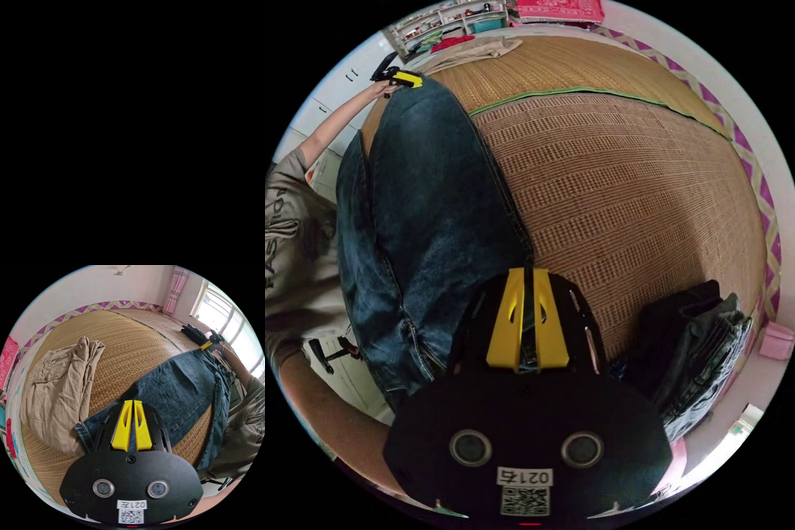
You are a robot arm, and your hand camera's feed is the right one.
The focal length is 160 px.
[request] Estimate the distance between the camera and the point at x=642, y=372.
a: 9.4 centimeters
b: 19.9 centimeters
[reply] b
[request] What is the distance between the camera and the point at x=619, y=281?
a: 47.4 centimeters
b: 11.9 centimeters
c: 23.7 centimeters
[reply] c
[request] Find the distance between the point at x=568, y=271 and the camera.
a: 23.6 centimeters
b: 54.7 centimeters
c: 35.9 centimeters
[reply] a
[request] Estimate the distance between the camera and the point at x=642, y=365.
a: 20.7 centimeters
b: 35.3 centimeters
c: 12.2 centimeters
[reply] a
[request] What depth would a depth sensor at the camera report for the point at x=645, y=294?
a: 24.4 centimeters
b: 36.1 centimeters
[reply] a
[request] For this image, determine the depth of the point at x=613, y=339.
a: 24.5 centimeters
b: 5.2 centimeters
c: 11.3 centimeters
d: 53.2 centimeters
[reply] a
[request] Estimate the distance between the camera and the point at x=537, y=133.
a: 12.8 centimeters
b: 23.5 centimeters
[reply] b
